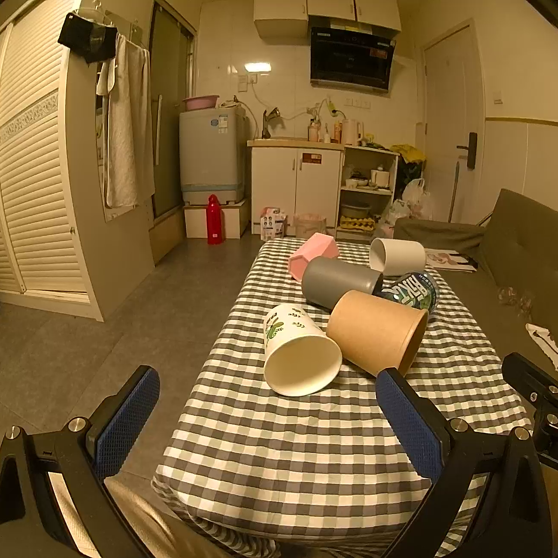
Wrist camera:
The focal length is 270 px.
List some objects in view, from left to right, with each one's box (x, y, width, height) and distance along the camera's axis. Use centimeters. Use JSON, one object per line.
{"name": "white towel", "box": [103, 34, 52, 173], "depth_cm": 110.2}
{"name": "gray washing machine", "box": [179, 106, 68, 100], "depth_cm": 170.1}
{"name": "red bottle", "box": [206, 194, 17, 50], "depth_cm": 187.4}
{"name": "white paper cup", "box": [263, 303, 79, 94], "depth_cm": 22.5}
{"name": "pink cup", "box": [288, 233, 52, 50], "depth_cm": 43.4}
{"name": "gray cup", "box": [301, 256, 82, 55], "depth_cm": 33.6}
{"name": "brown paper cup", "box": [326, 291, 102, 85], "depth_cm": 22.0}
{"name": "white paper cup", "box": [369, 238, 57, 38], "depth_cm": 42.0}

